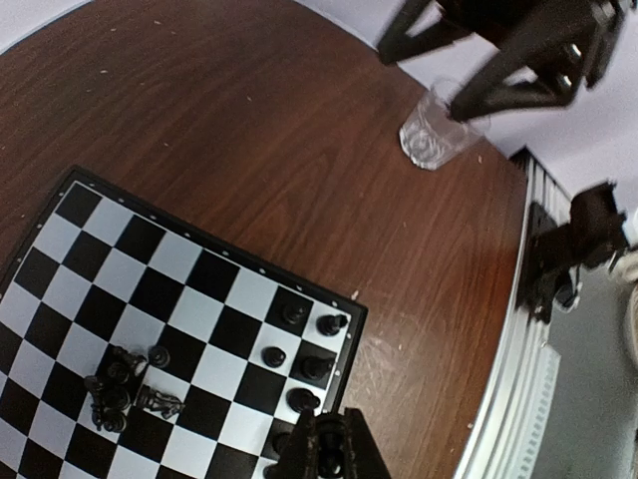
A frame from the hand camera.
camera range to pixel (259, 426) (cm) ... 21.2
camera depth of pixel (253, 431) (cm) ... 20.9
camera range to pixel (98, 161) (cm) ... 24.6
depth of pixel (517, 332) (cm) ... 35.7
